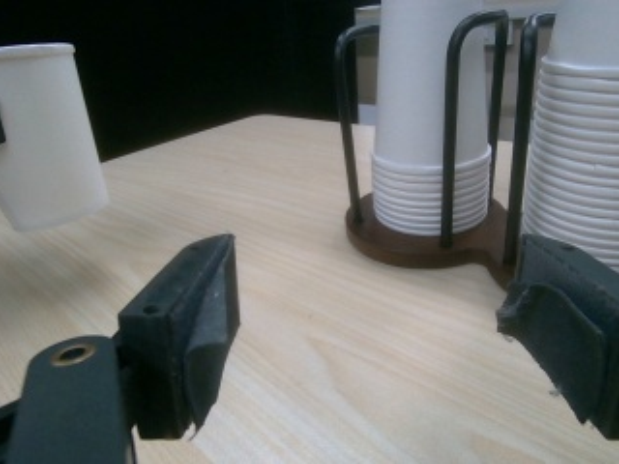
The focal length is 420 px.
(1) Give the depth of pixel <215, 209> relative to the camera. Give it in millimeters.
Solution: 363 mm
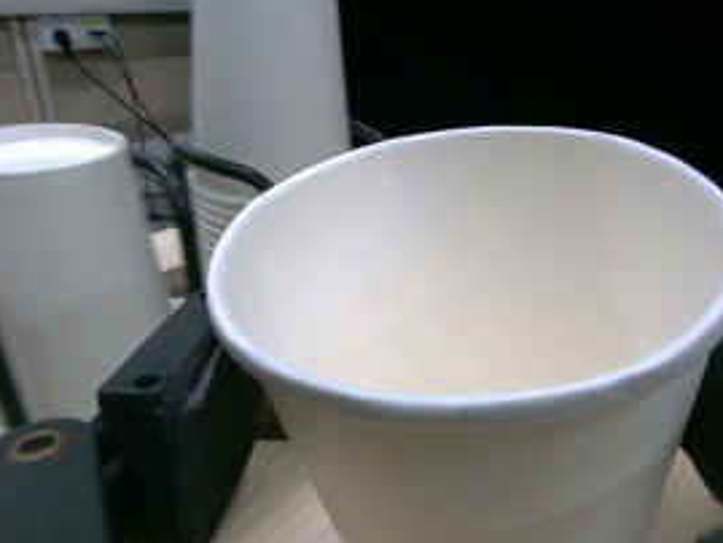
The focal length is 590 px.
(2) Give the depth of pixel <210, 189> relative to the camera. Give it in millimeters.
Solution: 251 mm
